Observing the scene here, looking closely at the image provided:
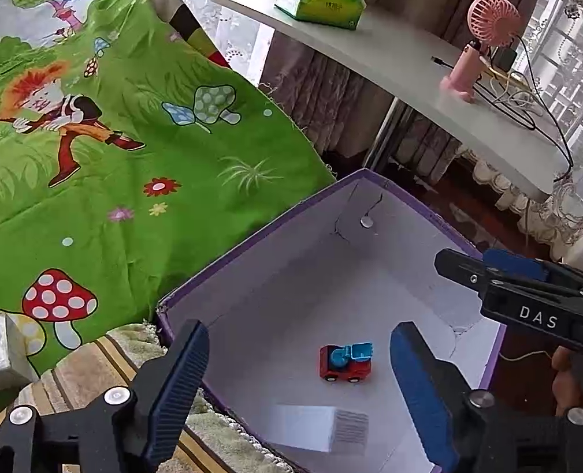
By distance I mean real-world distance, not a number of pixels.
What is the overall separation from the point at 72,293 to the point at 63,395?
110 millimetres

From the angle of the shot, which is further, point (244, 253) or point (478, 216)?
point (478, 216)

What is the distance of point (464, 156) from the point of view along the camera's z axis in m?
1.592

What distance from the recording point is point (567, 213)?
1233 millimetres

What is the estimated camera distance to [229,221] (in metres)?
0.321

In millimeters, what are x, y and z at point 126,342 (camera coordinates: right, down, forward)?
(-105, 67, 202)

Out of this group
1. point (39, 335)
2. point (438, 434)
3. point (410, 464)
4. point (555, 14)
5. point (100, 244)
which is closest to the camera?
point (438, 434)

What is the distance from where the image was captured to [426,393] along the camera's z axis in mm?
82

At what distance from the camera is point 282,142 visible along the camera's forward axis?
0.406 meters

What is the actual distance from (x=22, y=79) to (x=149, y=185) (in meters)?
0.314

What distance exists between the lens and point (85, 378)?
0.520 feet

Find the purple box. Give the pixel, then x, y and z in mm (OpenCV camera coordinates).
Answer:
(247,249), at (-39, 11, 312)

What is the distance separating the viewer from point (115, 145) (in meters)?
0.353

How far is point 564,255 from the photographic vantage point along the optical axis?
4.254ft

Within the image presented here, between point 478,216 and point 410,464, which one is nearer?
point 410,464

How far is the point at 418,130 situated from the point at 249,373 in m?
1.368

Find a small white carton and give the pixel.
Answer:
(318, 428)

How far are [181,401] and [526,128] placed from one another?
0.688 m

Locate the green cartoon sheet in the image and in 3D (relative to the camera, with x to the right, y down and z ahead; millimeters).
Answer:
[101,157], at (-205, -85, 339)

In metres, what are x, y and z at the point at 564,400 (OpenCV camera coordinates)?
(0.164, 0.100, 0.151)
